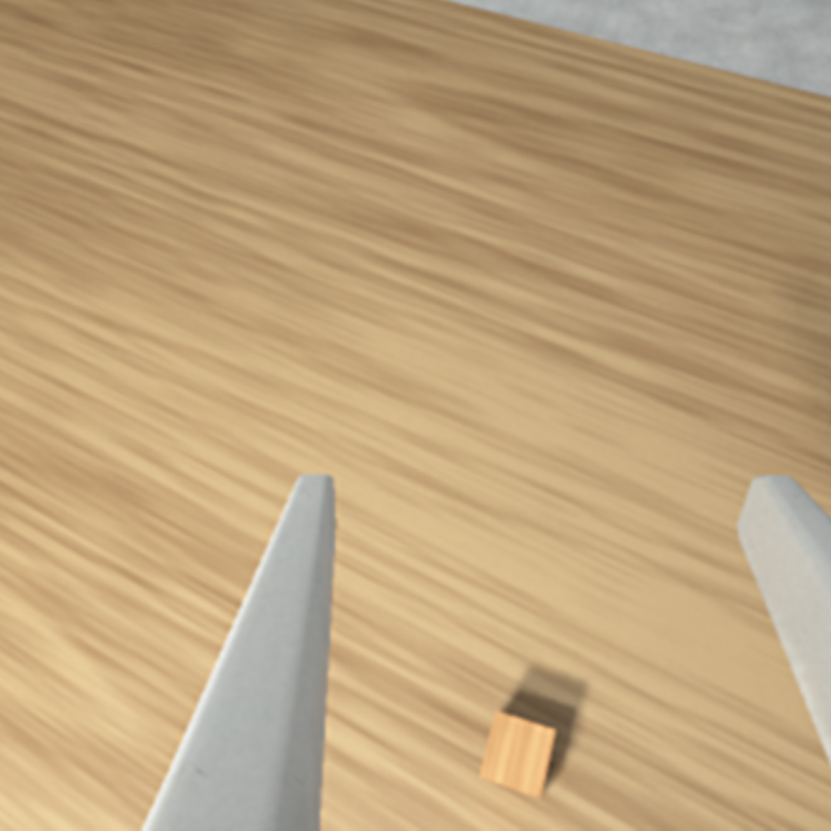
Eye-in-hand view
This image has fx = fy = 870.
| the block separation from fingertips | 0.255 metres |
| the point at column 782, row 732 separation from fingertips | 0.293 metres |
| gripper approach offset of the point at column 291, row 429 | 0.250 metres |
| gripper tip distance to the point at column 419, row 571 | 0.286 metres |
